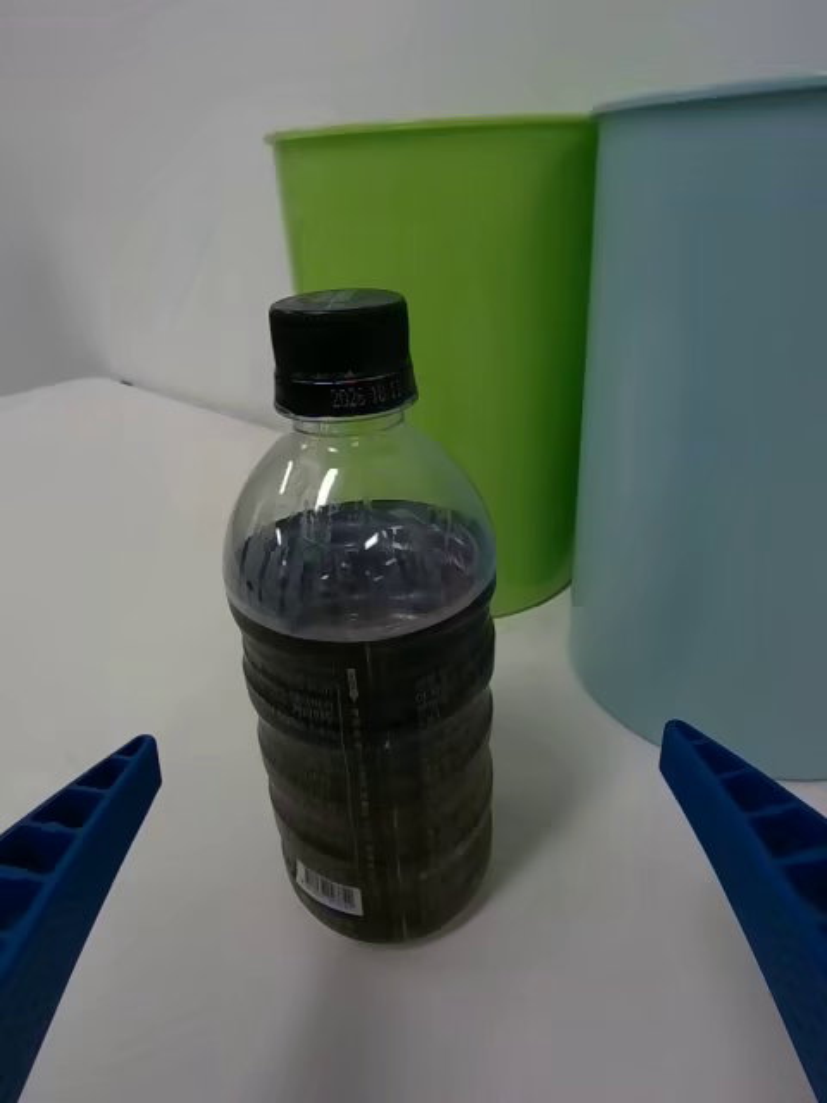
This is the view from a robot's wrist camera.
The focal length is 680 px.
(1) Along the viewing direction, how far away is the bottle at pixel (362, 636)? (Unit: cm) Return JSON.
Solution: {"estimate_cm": 14.5}
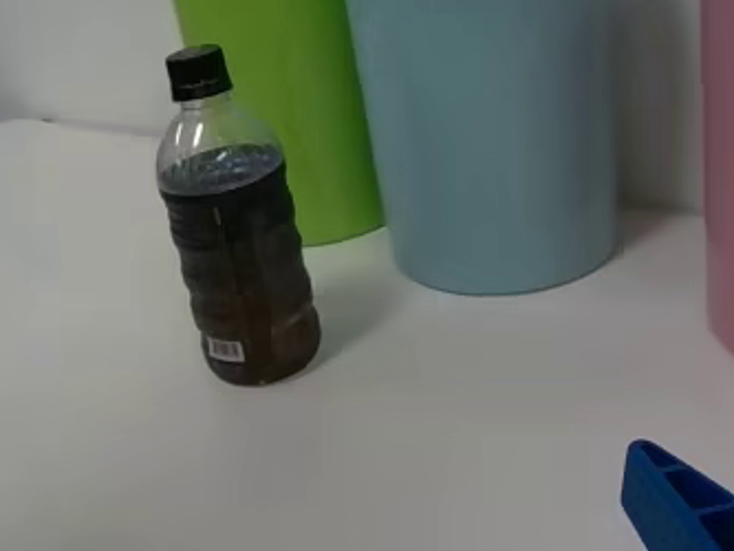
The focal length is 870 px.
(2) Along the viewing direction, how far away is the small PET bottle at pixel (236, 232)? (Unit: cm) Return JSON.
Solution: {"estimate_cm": 44.2}
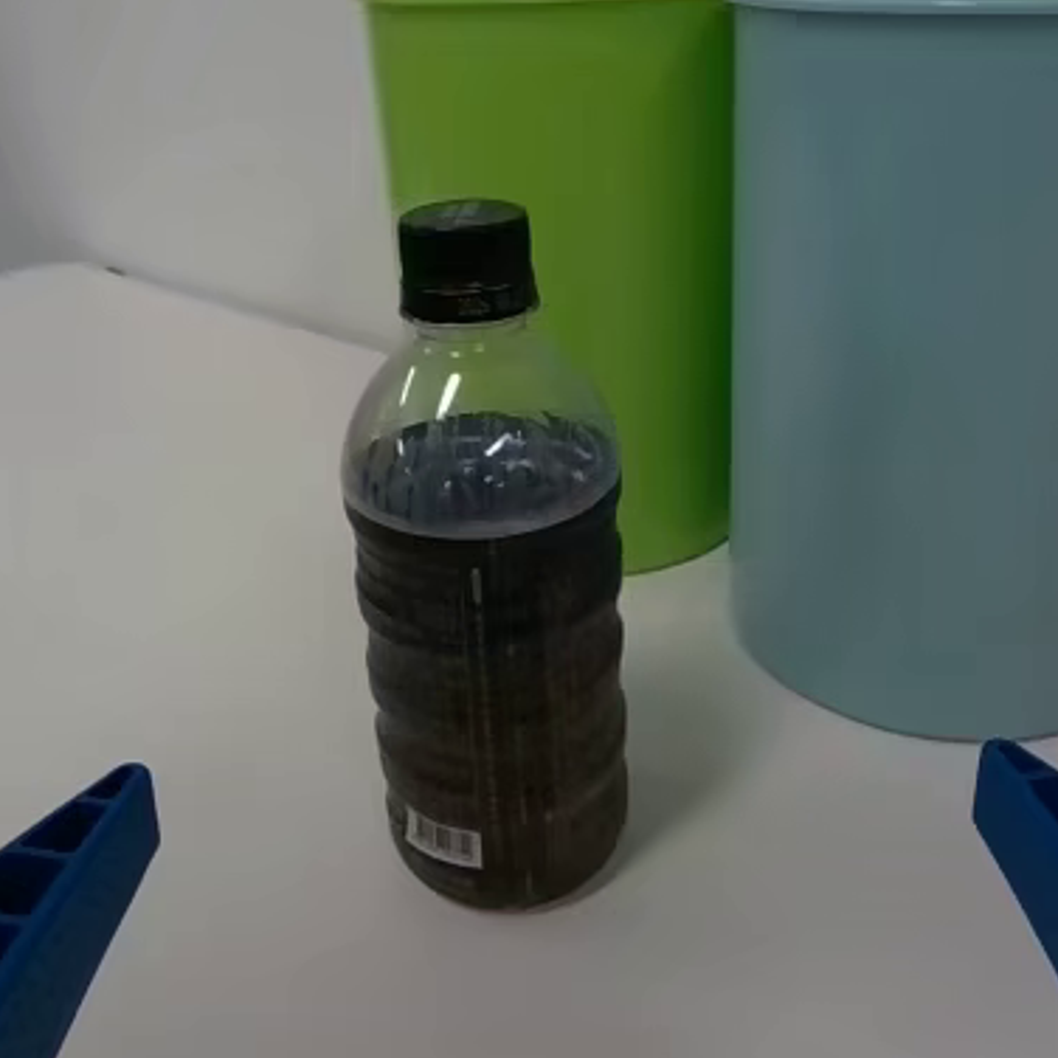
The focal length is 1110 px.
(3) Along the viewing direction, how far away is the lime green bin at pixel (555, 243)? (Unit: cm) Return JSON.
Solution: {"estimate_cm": 37.9}
